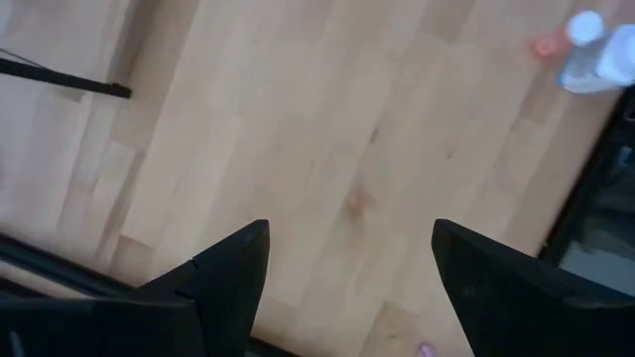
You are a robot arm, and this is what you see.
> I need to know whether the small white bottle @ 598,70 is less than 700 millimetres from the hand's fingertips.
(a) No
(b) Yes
b
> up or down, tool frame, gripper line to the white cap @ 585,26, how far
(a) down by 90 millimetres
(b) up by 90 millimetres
b
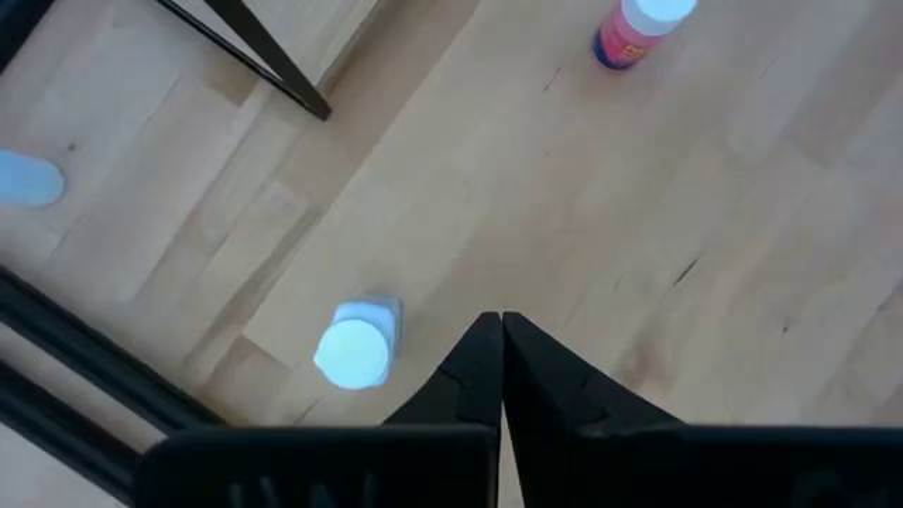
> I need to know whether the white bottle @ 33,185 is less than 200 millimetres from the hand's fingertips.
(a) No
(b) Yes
a
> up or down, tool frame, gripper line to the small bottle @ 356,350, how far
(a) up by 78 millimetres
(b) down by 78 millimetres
b
